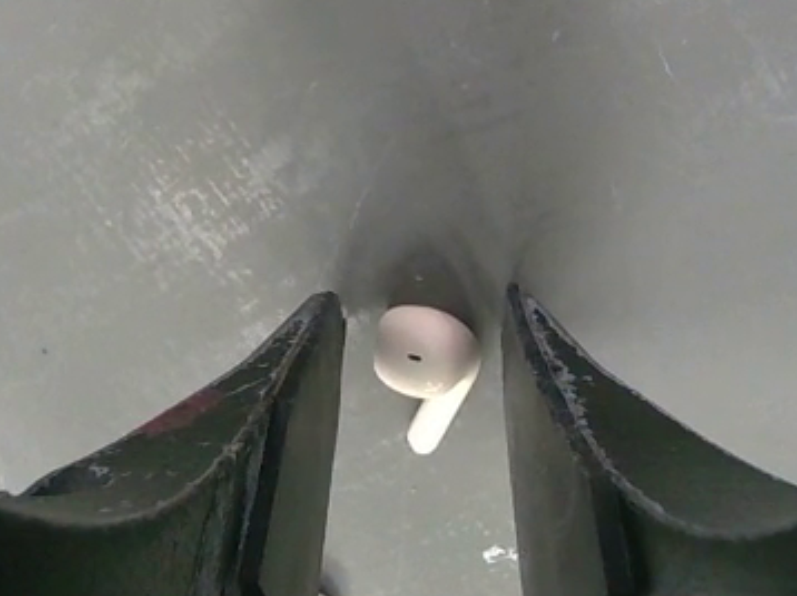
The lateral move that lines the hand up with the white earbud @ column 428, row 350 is 0.001 meters right.
